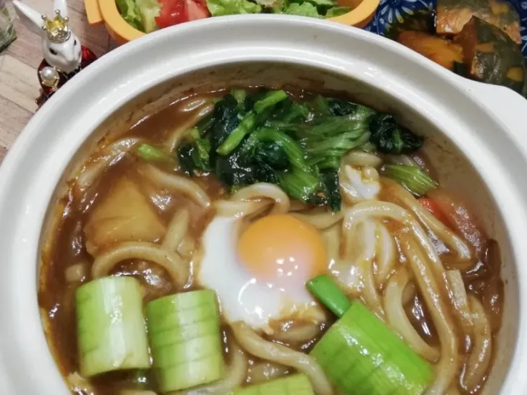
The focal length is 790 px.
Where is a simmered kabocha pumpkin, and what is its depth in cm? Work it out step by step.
Pixel: (477, 8)
Edges: (436, 10), (520, 18)
Apparent size = sqrt((520 - 436)^2 + (18 - 10)^2) = 84 px
Real size ≈ 4.5 cm
Depth = focal length * real size / apparent size = 790 * 4.5 / 84 = 42.3 cm
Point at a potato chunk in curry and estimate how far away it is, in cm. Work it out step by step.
Pixel: (123, 218)
Edges: (84, 232), (153, 207)
Apparent size = sqrt((153 - 84)^2 + (232 - 207)^2) = 73 px
Real size ≈ 2.8 cm
Depth = focal length * real size / apparent size = 790 * 2.8 / 73 = 30.3 cm
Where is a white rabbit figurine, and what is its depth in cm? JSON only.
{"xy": [56, 43], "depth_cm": 32.2}
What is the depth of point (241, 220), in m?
0.309
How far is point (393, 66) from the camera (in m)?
0.301
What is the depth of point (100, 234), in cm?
29.2
